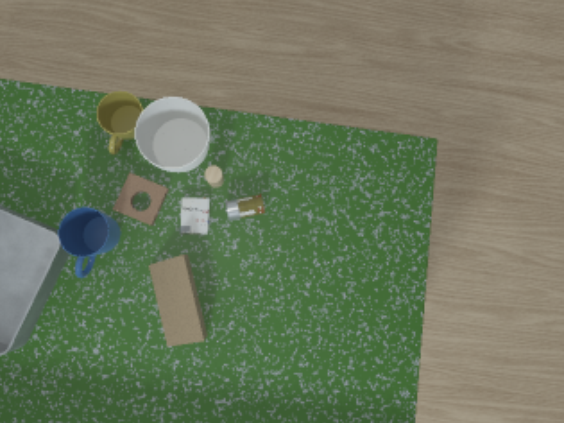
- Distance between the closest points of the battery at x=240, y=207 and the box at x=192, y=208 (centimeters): 3 centimeters
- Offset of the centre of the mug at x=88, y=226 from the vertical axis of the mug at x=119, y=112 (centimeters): 20 centimeters
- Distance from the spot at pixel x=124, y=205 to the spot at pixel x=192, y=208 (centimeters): 11 centimeters
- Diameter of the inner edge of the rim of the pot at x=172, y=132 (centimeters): 11 centimeters
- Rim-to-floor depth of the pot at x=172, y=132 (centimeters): 9 centimeters
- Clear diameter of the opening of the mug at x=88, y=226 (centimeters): 7 centimeters
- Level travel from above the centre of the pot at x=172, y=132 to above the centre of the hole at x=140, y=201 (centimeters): 12 centimeters
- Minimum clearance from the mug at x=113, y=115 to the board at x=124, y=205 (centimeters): 4 centimeters
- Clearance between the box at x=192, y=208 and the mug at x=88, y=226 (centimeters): 10 centimeters
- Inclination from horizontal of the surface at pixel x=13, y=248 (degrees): 0°
